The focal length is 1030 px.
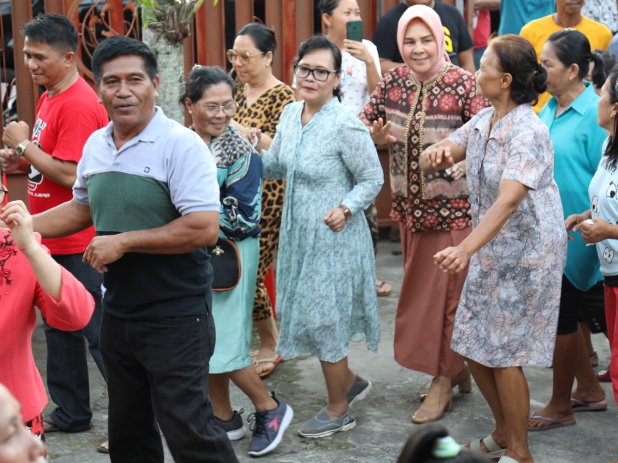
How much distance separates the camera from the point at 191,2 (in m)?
5.56

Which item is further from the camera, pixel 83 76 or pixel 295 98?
pixel 83 76

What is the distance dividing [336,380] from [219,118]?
54.2 inches

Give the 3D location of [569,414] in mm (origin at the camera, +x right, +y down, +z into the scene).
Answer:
(1266, 893, 4997)

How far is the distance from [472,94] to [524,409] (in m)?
1.59

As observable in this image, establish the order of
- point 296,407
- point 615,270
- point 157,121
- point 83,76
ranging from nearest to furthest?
1. point 157,121
2. point 615,270
3. point 296,407
4. point 83,76

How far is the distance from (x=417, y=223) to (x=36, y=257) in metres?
2.48

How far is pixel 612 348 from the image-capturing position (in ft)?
14.6

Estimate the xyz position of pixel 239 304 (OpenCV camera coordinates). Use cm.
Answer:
(-32, 34, 480)

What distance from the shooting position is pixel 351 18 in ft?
21.3

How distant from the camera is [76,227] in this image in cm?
398

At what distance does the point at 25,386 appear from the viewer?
3.18 meters

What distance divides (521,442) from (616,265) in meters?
0.86

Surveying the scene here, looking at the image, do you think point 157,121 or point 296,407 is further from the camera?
point 296,407

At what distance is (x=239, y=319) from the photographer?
4.77 meters

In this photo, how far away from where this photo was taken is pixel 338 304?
194 inches

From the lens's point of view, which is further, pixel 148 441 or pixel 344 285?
pixel 344 285

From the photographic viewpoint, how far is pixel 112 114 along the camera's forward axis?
371 cm

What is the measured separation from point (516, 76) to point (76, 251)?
2.27 metres

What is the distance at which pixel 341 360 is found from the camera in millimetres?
4960

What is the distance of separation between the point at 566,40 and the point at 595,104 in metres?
0.34

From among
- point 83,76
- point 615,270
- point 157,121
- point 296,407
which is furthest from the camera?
point 83,76

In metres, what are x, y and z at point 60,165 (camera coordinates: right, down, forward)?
(-1.15, -0.30, 4.78)
